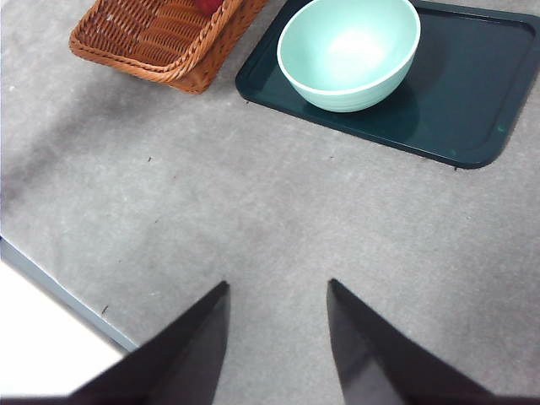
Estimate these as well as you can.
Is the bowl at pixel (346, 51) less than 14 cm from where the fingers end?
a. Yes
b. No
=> b
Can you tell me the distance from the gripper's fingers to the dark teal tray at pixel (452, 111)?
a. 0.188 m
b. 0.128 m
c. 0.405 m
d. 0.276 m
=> d
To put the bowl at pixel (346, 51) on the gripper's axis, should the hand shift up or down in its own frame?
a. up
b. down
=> a
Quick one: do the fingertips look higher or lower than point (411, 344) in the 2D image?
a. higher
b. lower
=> a
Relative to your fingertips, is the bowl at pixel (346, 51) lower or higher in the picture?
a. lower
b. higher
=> b
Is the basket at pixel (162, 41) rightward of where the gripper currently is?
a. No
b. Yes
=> a
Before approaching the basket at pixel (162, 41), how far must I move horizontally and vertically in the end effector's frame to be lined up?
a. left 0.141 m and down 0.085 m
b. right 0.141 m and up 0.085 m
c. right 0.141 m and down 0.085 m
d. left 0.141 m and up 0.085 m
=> d
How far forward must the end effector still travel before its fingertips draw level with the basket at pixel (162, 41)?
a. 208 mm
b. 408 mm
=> b
